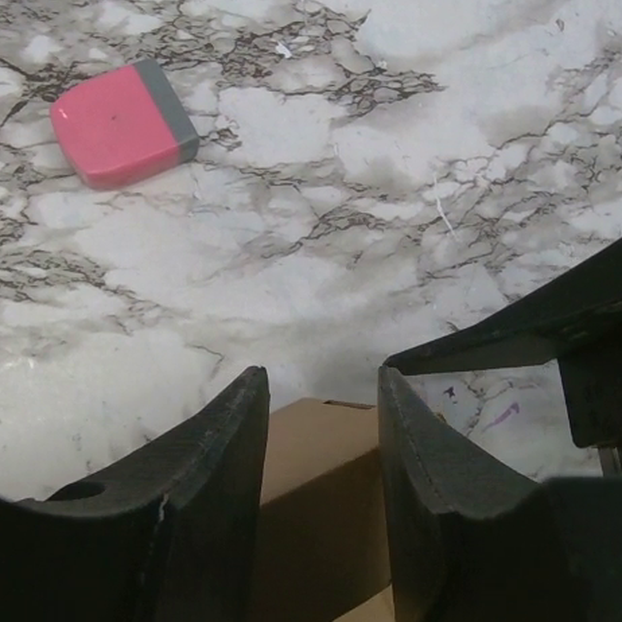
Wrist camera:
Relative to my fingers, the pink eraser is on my left.
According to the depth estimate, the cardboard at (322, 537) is 13.4 centimeters from the camera.
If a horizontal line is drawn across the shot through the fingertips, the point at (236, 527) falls below it.
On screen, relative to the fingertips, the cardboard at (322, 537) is lower.
